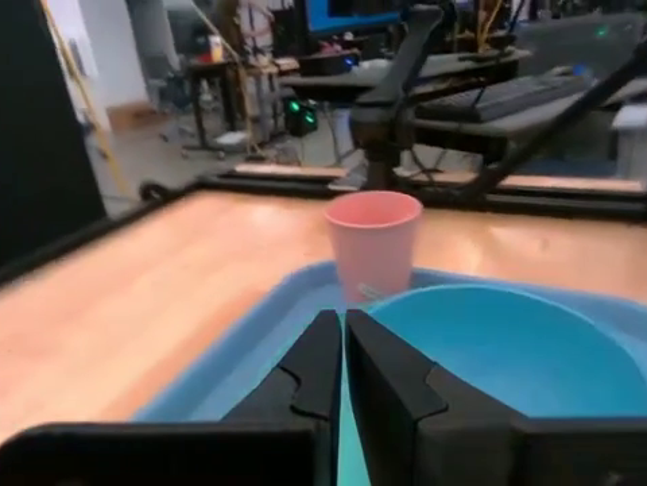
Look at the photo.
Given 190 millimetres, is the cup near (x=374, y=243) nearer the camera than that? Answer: No.
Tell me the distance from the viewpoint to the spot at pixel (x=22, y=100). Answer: Approximately 212.2 centimetres.
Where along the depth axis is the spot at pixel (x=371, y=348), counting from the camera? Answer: Approximately 8.3 centimetres.
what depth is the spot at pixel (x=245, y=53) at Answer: Approximately 493.8 centimetres.
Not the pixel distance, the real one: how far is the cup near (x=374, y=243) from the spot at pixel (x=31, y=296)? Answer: Approximately 42.6 centimetres.
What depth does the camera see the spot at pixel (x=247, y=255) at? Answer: Approximately 56.9 centimetres.
